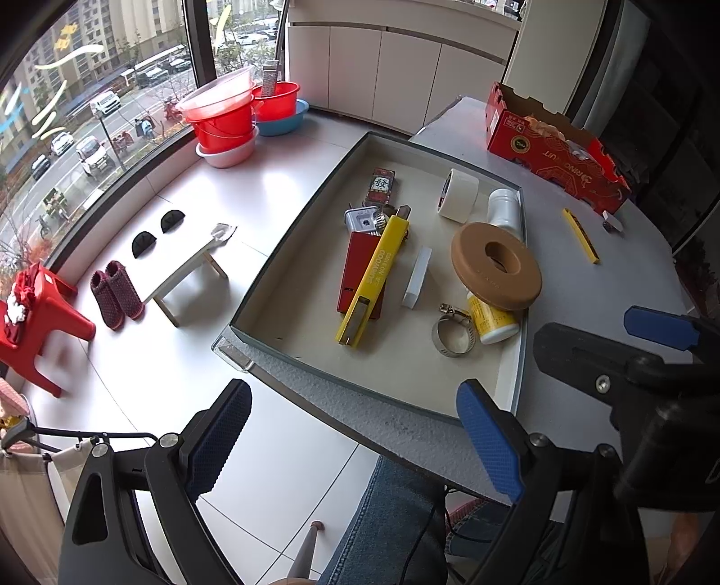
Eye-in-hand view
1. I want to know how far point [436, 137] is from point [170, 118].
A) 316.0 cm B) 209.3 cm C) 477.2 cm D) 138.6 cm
D) 138.6 cm
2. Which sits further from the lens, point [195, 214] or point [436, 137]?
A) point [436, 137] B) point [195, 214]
B) point [195, 214]
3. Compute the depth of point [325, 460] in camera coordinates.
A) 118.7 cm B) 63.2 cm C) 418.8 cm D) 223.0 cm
B) 63.2 cm
